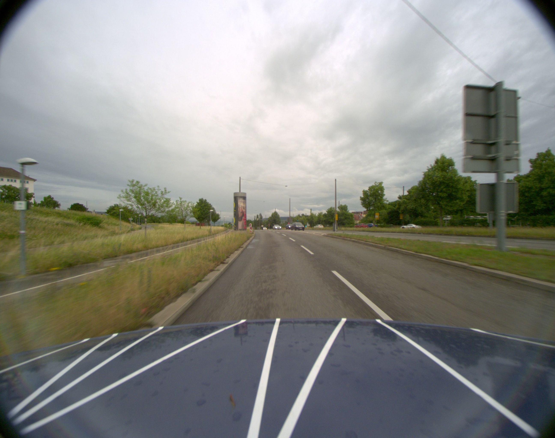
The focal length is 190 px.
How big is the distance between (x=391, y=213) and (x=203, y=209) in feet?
161

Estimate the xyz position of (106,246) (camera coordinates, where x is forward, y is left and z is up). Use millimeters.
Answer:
(12035, 10634, -1584)

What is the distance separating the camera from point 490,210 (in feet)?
21.3

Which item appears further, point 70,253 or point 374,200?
point 374,200

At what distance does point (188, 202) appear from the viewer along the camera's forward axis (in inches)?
1219

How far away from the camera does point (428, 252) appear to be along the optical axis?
301 inches

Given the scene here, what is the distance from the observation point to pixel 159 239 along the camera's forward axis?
1610cm

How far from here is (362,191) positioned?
35.2m

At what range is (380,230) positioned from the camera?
31382 mm

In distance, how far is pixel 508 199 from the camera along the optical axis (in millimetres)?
6348

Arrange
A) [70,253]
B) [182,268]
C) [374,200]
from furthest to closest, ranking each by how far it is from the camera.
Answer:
[374,200] → [70,253] → [182,268]

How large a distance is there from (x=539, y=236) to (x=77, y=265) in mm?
30631

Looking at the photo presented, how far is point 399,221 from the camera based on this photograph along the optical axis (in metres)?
53.0

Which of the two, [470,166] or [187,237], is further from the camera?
[187,237]

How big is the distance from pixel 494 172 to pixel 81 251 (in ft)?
58.3

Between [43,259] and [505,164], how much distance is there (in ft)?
58.0

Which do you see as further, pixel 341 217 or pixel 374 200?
pixel 341 217

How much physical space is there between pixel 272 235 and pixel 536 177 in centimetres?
4352

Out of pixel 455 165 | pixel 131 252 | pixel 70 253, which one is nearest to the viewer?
pixel 70 253

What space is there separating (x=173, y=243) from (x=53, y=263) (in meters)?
9.44

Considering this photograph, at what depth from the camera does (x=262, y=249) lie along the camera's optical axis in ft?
36.6

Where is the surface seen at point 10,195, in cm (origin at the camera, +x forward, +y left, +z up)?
(7244, 9972, 949)

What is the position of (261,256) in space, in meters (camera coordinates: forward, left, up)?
(9.16, 0.78, -1.67)
